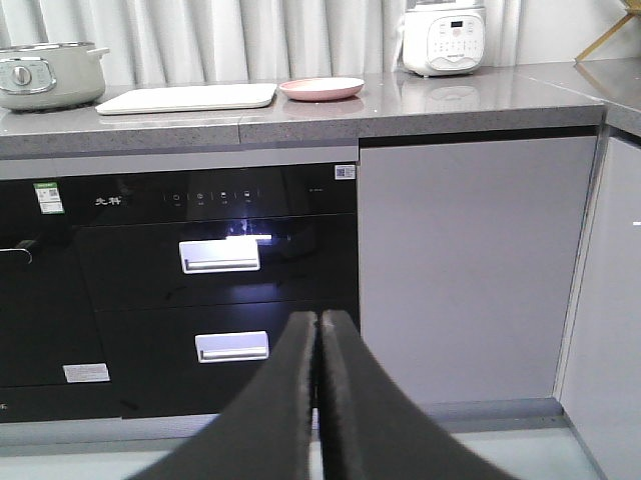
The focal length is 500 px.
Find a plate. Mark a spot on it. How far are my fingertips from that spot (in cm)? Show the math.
Where the fingertips would meet: at (320, 349), depth ~ 12.0 cm
Plate: at (342, 89), depth ~ 107.8 cm
Ahead = object depth - fingertip depth = 107.8 - 12.0 = 95.8 cm
Right of the fingertips ~ 4.8 cm
Down from the fingertips ~ -32.6 cm
Distance = sqrt(ahead**2 + right**2 + down**2) = sqrt(95.8**2 + 4.8**2 + (-32.6)**2) = 101.3 cm
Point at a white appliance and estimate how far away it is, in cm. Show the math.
Pixel: (444, 37)
Edge pixels: (404, 38), (484, 38)
Size in the image = 484 - 404 = 80 px
Real size ~ 21.1 cm
Depth = focal length * real size / size in the image = 500 * 21.1 / 80 = 131.9 cm
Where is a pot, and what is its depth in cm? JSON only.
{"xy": [43, 75], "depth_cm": 109.0}
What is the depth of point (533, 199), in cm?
101.3
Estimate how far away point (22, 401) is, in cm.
122.0
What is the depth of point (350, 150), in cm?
97.4
